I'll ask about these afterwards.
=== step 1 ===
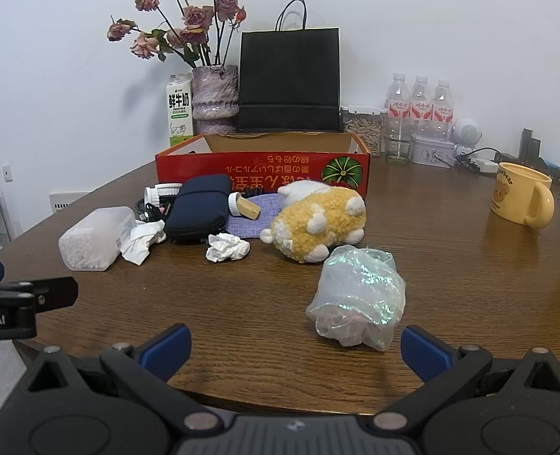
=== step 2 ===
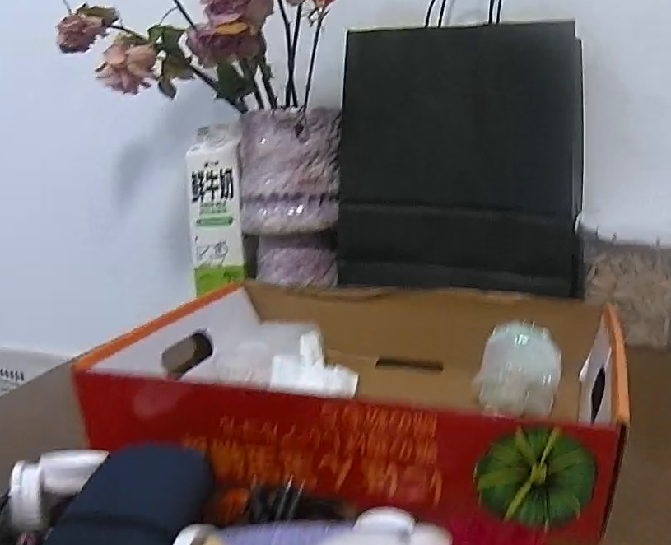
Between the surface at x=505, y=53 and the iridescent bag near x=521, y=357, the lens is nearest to the iridescent bag near x=521, y=357.
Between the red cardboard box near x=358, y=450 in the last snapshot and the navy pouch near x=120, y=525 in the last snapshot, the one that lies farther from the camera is the red cardboard box.
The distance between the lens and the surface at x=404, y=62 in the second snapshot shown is 631 mm.
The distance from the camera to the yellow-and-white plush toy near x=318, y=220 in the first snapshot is 286 mm.
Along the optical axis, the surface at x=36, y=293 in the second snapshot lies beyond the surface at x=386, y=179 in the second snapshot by 503 mm.
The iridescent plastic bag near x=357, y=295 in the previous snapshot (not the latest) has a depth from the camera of 183 mm.
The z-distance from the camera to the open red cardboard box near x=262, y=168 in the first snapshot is 466 mm.
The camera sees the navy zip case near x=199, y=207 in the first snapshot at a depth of 363 mm.
